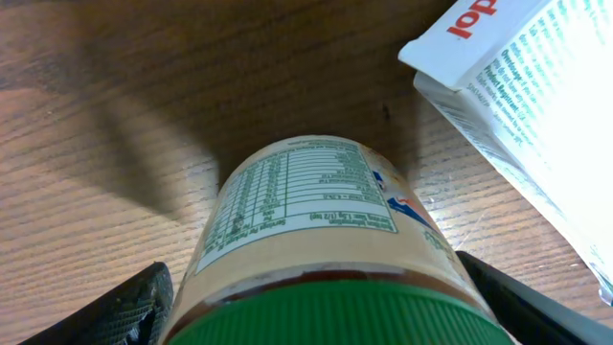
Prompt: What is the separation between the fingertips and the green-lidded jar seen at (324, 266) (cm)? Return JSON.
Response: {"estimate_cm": 4.9}

